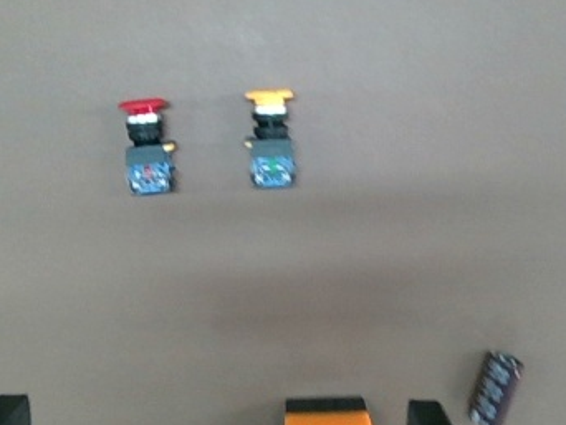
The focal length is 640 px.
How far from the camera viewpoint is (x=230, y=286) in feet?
1.871

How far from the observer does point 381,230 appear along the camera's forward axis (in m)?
0.561

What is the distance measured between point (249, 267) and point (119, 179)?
13.6cm

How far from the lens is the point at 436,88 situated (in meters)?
0.540

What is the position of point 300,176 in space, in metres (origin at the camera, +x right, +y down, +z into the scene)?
(0.015, -0.032, 0.553)

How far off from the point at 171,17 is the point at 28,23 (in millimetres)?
123

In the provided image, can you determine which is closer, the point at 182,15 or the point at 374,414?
the point at 182,15

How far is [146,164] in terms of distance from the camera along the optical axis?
52.6 centimetres

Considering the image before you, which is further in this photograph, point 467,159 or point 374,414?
point 374,414

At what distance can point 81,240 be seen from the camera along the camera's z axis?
564mm

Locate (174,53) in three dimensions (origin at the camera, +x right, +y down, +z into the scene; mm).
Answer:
(-92, -135, 536)

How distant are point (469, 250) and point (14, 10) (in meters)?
0.443

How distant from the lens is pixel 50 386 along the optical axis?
0.587 metres

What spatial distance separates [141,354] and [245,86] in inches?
10.13

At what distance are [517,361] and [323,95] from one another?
0.285 m

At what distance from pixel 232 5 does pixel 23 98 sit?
197mm

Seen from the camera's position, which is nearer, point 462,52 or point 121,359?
point 462,52

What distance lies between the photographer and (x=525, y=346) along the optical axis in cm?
57.7

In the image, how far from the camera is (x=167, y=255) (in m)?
0.566

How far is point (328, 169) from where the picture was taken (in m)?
0.552

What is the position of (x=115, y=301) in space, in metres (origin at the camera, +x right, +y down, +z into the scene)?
(-0.150, 0.079, 0.573)
